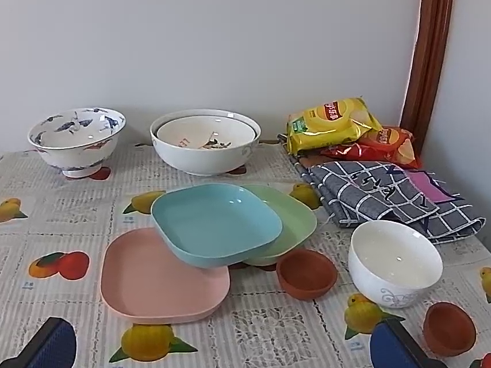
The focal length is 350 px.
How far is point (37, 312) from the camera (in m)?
0.355
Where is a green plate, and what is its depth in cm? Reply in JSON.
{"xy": [298, 221], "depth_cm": 49.1}
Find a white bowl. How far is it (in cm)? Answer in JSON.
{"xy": [394, 265], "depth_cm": 42.1}
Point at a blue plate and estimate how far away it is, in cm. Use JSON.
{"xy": [208, 223], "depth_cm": 44.6}
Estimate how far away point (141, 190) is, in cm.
56.0
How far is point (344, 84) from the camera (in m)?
0.732
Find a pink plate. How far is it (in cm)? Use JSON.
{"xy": [148, 286], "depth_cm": 39.8}
